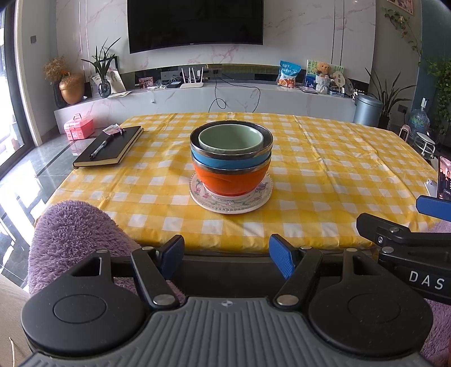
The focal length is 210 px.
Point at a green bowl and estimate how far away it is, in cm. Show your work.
Location: (224, 138)
Endpoints: (198, 139), (263, 139)
Size in the image = 263 - 198 = 65 px
Physical size ~ 10.3 cm
Distance from the camera = focal length * physical size / size in the image = 210 * 10.3 / 65 = 33.3 cm
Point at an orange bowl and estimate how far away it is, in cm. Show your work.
Location: (226, 182)
Endpoints: (198, 176), (264, 175)
Size in the image = sqrt((264 - 198)**2 + (176 - 175)**2) = 66 px
Physical size ~ 10.4 cm
Distance from the camera = focal length * physical size / size in the image = 210 * 10.4 / 66 = 33.1 cm
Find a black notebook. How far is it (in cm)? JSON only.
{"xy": [112, 154], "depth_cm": 45.4}
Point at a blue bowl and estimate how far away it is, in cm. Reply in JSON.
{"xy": [215, 163], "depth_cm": 30.0}
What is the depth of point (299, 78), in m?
1.736
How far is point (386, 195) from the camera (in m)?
0.373
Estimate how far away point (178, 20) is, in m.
1.339
